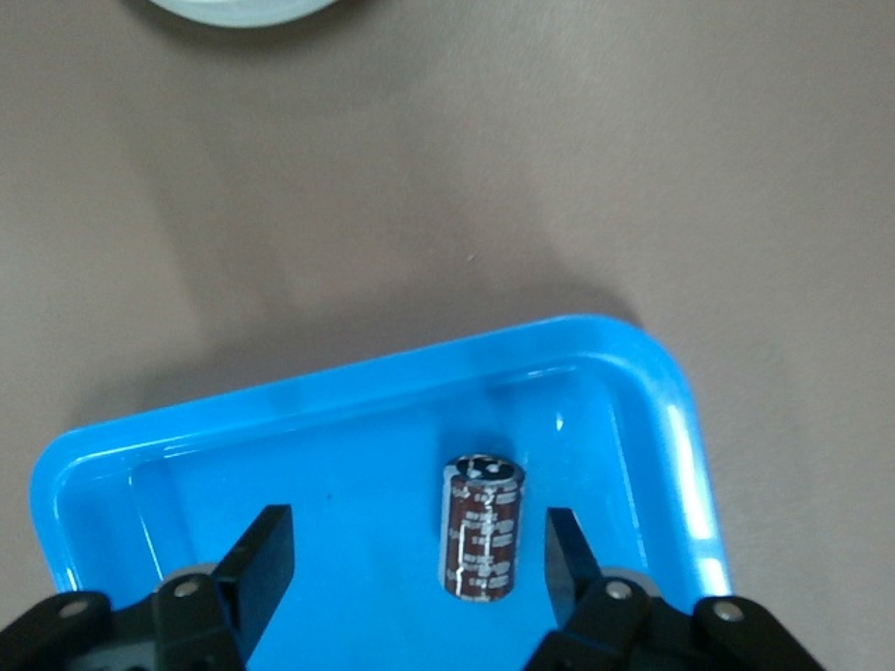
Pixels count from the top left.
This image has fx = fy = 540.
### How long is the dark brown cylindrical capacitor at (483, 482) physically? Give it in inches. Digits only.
2.1

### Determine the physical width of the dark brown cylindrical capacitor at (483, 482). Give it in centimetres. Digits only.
2.8

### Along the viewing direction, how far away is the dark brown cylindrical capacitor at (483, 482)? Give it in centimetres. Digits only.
18.9

